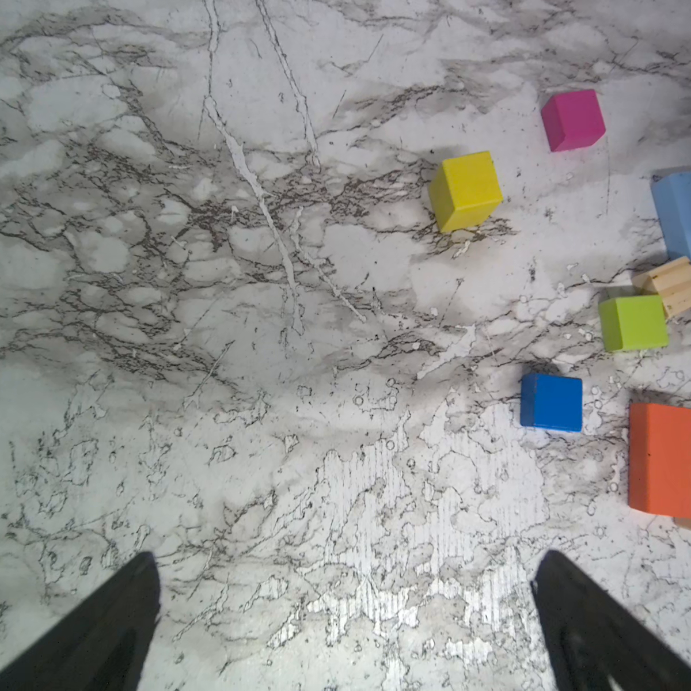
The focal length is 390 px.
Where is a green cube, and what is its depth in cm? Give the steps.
Position in the image: (634, 322)
Endpoints: (630, 297), (636, 349)
Size in the image = √((636 − 630)² + (349 − 297)²) = 52 px
Real size ≈ 3.0 cm
Distance from the camera = focal length × real size / size in the image = 390 × 3.0 / 52 = 22.5 cm
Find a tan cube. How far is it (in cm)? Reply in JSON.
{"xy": [672, 281], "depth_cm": 24.3}
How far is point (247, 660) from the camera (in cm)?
21.1
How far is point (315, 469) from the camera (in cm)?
22.6
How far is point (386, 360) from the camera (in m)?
0.24
